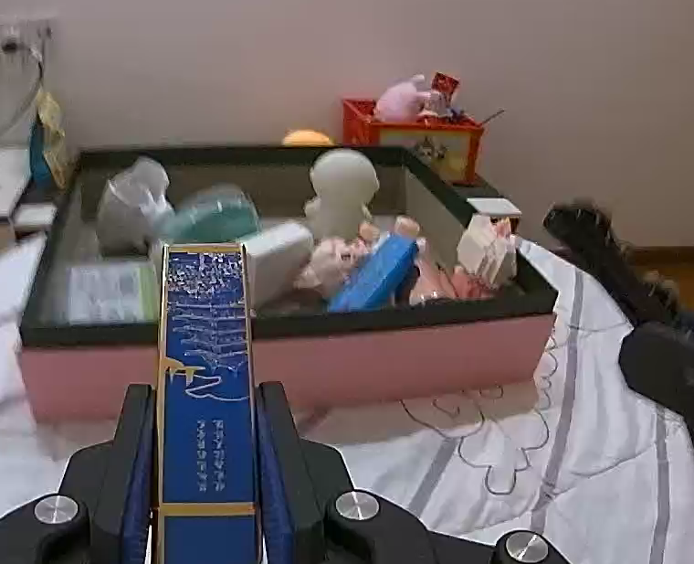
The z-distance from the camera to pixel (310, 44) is 133 cm.
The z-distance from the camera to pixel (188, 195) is 43 cm.
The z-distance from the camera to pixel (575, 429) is 29 cm.
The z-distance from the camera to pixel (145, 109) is 129 cm.
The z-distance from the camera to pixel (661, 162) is 193 cm.
